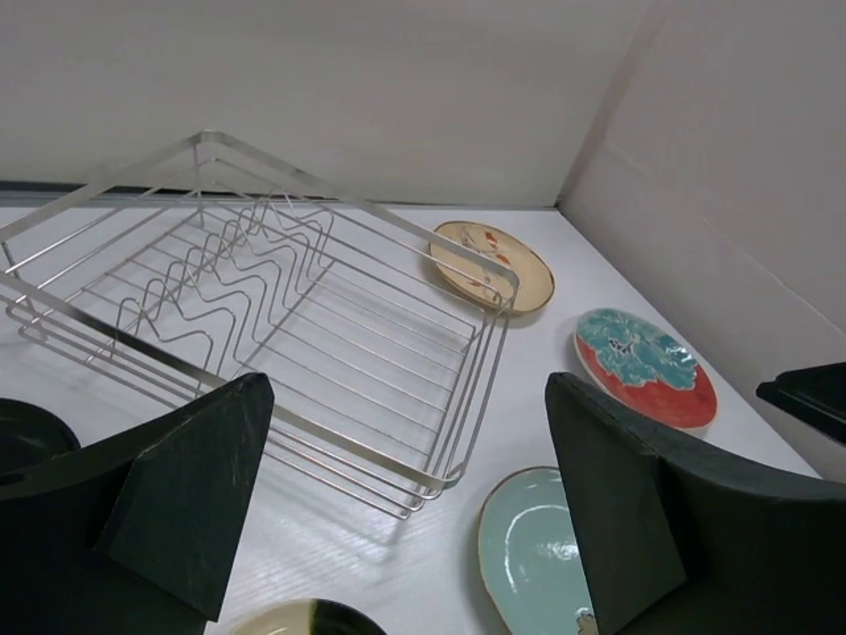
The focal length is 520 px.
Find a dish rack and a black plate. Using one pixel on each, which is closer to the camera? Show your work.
Dish rack: at (175, 294), depth ≈ 53.9 cm
Black plate: at (33, 435), depth ≈ 38.4 cm
Depths: 38.4 < 53.9
Closer to the camera: black plate
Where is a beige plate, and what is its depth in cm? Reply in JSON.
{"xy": [489, 241], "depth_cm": 81.4}
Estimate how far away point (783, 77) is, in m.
0.711
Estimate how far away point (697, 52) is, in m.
0.801
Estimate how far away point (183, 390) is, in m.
0.463
